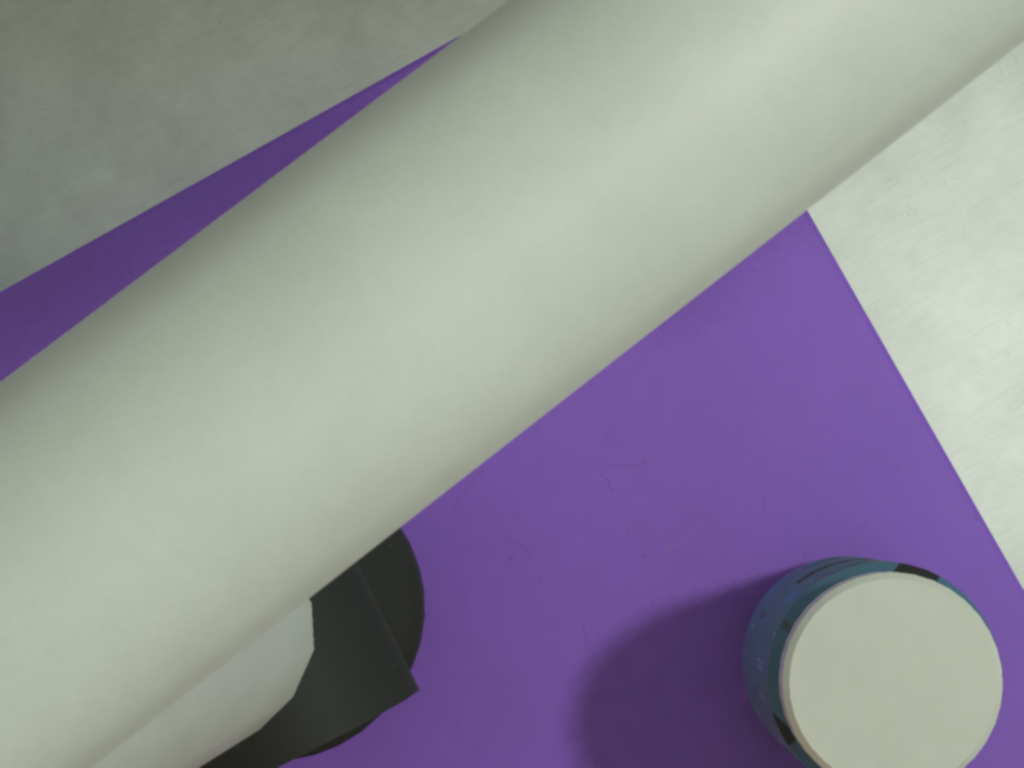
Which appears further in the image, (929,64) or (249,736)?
(249,736)

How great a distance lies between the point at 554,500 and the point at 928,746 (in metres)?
0.185

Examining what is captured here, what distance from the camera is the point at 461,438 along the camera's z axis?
16.98 inches

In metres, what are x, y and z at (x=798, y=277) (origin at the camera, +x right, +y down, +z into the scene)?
(0.105, -0.039, 0.944)

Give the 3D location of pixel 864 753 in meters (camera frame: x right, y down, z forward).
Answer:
(0.112, 0.117, 0.816)

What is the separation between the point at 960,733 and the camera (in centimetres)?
81.6

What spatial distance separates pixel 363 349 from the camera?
417mm

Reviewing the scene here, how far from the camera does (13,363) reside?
943 mm

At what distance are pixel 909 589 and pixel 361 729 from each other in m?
0.207

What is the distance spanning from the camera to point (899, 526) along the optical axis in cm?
93.9

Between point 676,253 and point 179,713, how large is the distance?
26.7 centimetres

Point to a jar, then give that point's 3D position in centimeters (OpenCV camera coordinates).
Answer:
[872, 667], at (11.5, 9.0, 81.7)

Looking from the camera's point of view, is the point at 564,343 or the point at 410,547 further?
the point at 410,547

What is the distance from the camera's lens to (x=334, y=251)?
42.0 cm

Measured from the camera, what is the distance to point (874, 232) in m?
1.840

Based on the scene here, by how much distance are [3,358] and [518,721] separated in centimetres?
23.1

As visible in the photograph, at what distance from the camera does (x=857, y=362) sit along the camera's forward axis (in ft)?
3.091

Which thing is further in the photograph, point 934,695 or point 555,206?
point 934,695
